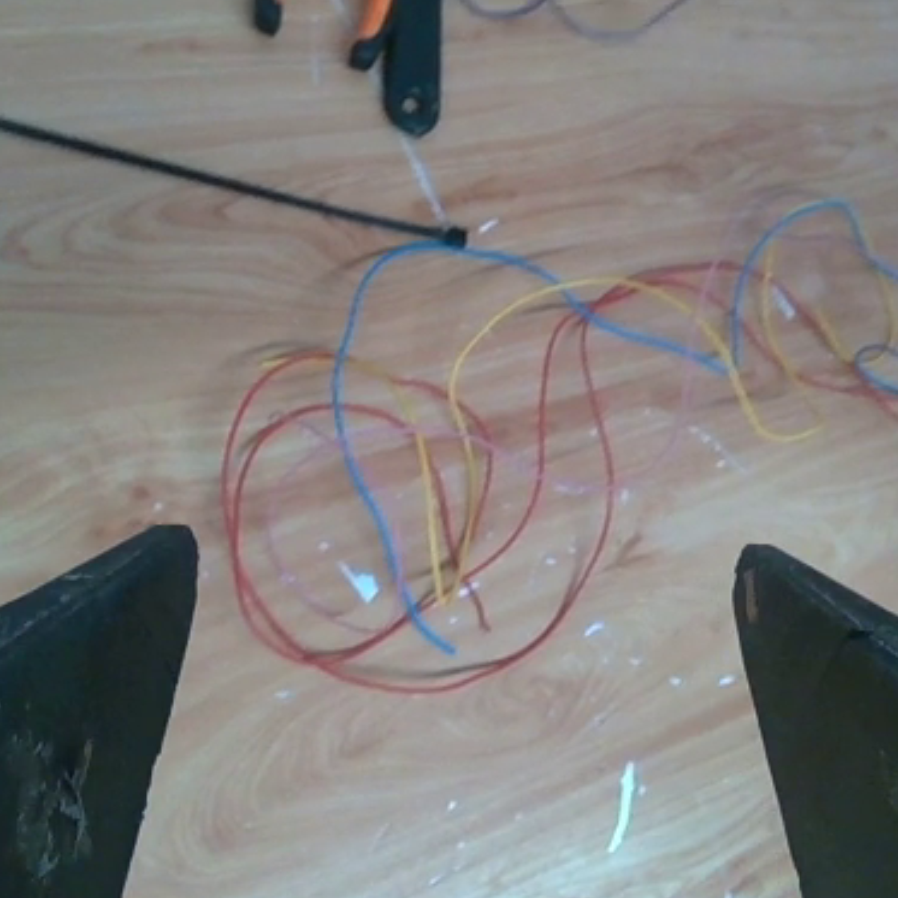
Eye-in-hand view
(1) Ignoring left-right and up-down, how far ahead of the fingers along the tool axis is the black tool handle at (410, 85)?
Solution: 11.0 inches
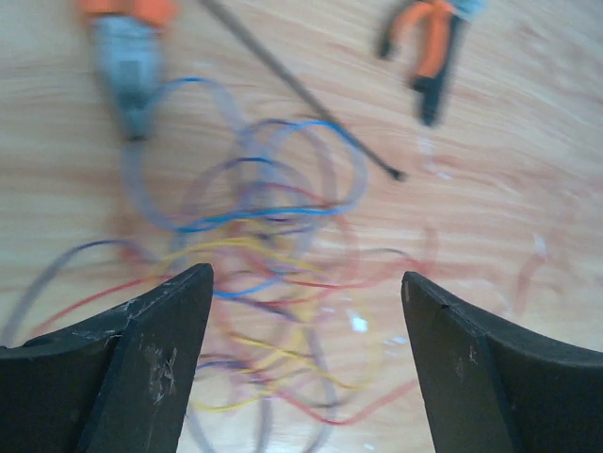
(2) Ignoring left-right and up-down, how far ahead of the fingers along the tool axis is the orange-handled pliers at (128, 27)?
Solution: 5.2 inches
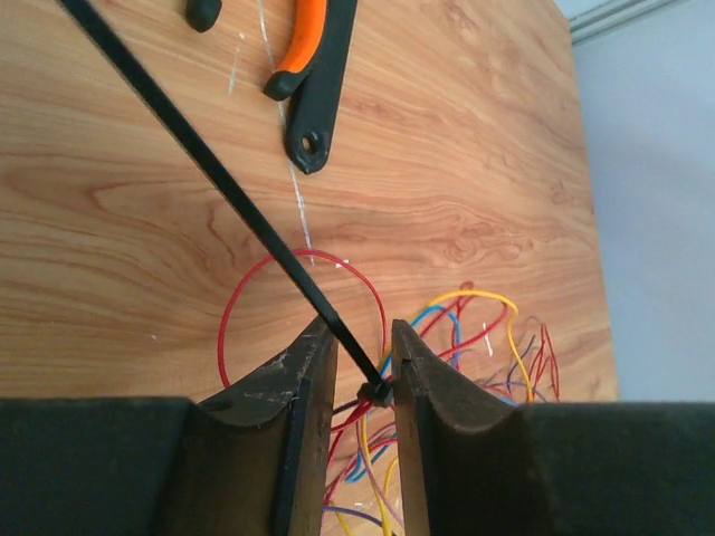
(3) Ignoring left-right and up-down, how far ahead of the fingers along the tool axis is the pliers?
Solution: 4.8 inches
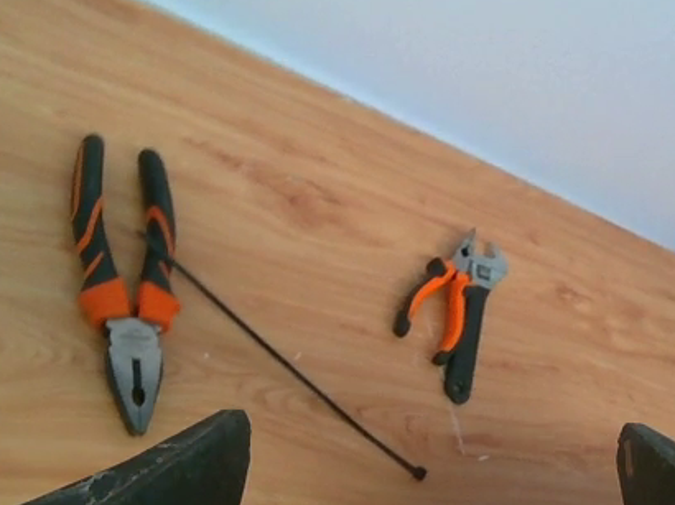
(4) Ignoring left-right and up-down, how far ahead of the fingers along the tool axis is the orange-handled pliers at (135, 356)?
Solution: 5.6 inches
